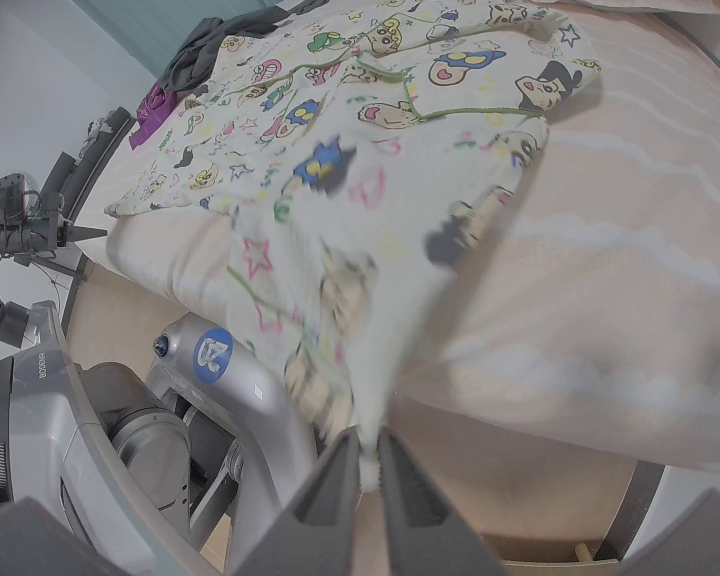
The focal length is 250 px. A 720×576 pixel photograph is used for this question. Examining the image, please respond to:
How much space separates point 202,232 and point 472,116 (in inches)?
8.77

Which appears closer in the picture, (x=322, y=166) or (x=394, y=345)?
(x=394, y=345)

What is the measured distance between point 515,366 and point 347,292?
8.2 centimetres

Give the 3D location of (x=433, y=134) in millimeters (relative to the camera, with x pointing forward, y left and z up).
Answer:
(126, -41, 88)

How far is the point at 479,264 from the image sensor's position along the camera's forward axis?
113 mm

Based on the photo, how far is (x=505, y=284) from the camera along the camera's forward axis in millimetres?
106

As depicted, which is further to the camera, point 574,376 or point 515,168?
point 515,168

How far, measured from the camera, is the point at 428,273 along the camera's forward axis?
0.100 metres

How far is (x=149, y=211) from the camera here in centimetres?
26.5

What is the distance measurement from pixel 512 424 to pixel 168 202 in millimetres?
377

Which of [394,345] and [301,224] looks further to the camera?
[301,224]

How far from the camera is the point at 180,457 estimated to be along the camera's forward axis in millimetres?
237

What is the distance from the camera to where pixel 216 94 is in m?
0.315

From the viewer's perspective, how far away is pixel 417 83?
149 millimetres

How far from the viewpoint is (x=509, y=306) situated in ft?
0.337

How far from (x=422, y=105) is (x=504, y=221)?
0.100 metres

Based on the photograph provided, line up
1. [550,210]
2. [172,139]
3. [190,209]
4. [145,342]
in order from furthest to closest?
[145,342] → [172,139] → [190,209] → [550,210]

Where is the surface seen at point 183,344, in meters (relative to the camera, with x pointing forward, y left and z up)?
(0.399, 0.333, -0.102)

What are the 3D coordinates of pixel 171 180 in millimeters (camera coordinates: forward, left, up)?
(259, 243, 142)

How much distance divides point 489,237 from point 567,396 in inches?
3.30

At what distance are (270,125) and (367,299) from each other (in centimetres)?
21.6

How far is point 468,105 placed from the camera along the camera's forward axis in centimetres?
13.0

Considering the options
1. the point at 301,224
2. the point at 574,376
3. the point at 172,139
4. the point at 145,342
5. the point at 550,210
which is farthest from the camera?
the point at 145,342
